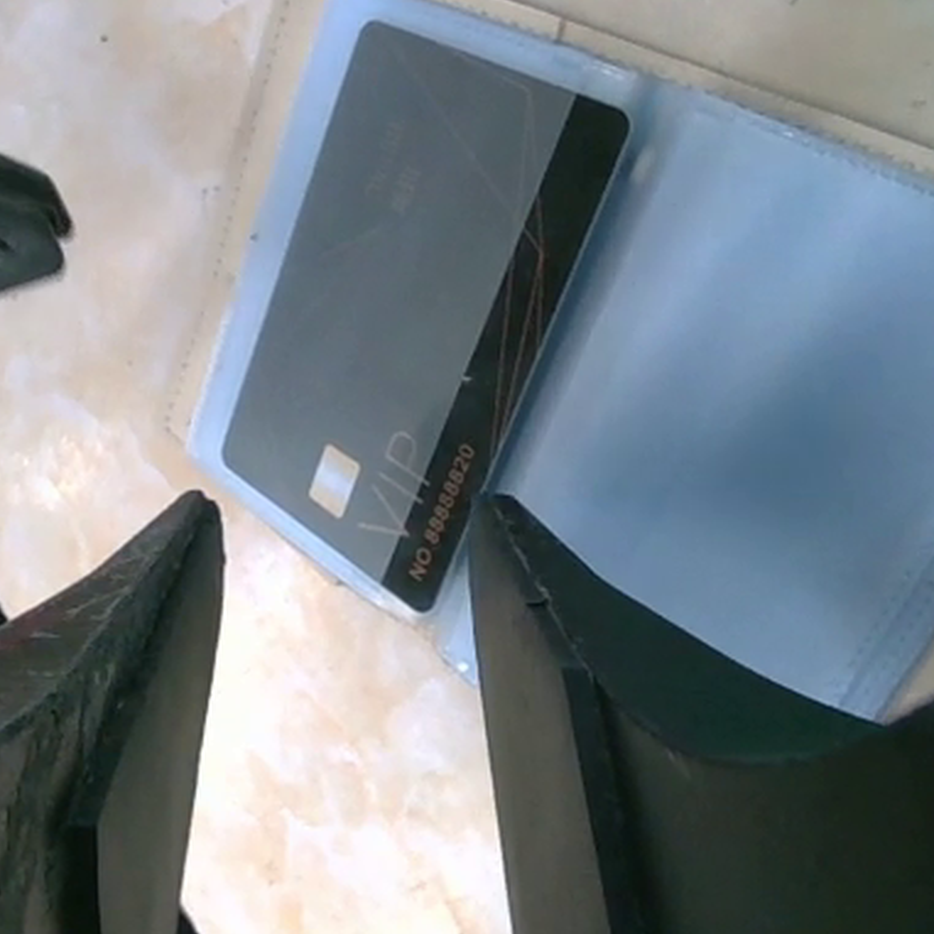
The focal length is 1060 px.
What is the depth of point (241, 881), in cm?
22.3
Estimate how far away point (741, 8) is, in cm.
15.0
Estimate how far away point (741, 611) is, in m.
0.15
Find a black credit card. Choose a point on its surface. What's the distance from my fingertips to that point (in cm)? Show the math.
Where the fingertips would meet: at (349, 514), depth ≈ 14.9 cm
Black credit card: at (467, 150), depth ≈ 16.8 cm
Ahead = object depth - fingertip depth = 16.8 - 14.9 = 1.9 cm
Right of the fingertips ≈ 1.8 cm
Down from the fingertips ≈ -5.5 cm
Distance = √(ahead² + right² + down²) = √(1.9² + 1.8² + (-5.5)²) = 6.1 cm
